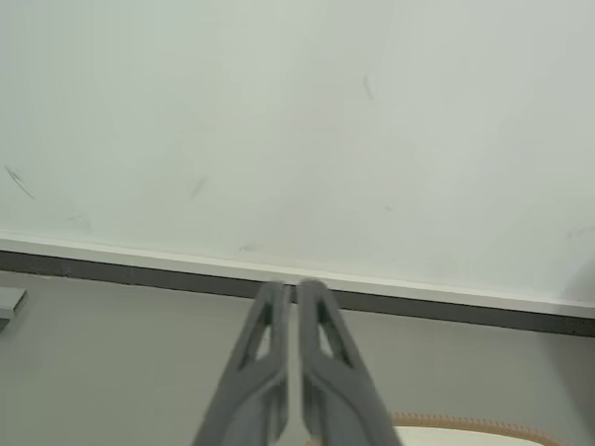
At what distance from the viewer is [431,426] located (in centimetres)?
46.7

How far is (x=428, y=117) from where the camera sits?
0.64 meters

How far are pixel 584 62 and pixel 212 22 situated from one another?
0.45m

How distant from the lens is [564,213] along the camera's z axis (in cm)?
71.0

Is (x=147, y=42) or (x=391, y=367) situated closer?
(x=147, y=42)

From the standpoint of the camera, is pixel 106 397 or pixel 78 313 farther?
pixel 78 313

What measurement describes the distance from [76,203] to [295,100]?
1.172ft

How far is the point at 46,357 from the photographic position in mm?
635

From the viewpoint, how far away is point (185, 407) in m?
0.60

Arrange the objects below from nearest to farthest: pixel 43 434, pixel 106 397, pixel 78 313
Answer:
1. pixel 43 434
2. pixel 106 397
3. pixel 78 313

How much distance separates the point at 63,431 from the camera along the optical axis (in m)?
0.55

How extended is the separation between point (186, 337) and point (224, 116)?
0.32 meters

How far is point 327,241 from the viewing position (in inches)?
29.08

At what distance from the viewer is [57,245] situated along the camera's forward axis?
2.403 ft

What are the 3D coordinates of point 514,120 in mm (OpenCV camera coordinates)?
(280, -131, 636)

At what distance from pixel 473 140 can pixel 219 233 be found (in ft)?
1.25

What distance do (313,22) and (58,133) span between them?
0.37 m

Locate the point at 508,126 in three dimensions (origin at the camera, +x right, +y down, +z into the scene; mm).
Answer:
(274, -124, 640)

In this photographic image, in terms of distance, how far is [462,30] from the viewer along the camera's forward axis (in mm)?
578

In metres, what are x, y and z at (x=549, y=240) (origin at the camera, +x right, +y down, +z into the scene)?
(0.380, 0.027, 0.735)

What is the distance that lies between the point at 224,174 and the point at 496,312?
19.84 inches

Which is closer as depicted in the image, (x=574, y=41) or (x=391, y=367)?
(x=574, y=41)

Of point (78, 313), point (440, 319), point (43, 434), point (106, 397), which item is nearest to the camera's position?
point (43, 434)
